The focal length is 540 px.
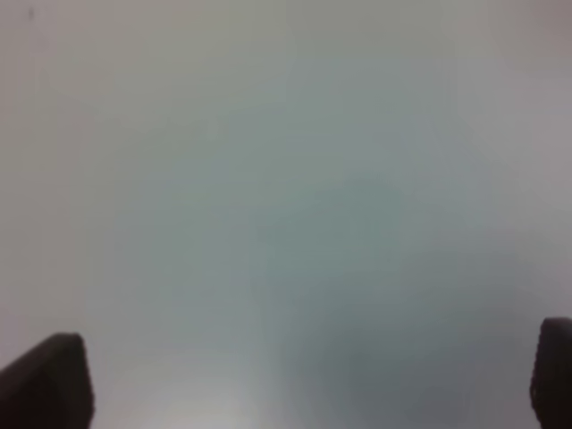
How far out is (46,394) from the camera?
10.0cm

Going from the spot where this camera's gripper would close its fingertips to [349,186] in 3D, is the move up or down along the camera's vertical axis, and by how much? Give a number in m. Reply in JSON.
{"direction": "up", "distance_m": 0.048}

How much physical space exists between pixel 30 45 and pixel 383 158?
24.7cm

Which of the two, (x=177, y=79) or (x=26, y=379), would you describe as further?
(x=177, y=79)

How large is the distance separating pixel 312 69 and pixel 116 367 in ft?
0.717

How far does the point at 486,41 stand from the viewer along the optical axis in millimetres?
357

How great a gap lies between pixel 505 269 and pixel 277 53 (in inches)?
7.74

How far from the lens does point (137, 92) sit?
1.171 ft

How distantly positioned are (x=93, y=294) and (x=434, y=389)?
0.199 metres

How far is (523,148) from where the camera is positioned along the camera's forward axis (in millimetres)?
334

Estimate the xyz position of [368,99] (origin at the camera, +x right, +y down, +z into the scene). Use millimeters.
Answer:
(52, -74, 349)

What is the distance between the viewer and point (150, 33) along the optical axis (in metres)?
0.370

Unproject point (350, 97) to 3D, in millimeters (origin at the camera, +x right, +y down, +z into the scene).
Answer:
(40, -75, 350)

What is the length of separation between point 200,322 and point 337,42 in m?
0.201

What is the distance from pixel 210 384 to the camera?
30.1cm

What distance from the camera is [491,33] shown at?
359 mm

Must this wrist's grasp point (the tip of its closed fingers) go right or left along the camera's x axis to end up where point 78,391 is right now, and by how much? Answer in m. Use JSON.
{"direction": "left", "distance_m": 0.046}

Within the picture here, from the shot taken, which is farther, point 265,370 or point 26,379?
point 265,370

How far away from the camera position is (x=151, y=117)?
351mm

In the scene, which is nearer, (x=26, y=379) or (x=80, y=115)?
(x=26, y=379)

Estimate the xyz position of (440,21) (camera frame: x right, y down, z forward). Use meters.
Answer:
(0.100, -0.128, 0.363)

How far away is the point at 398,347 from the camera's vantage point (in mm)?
303

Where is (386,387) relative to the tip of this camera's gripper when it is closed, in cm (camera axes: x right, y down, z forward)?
(5.1, 6.3, 17.7)

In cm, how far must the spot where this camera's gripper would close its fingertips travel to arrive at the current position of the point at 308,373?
19.0

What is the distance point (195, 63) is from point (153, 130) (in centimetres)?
5.4
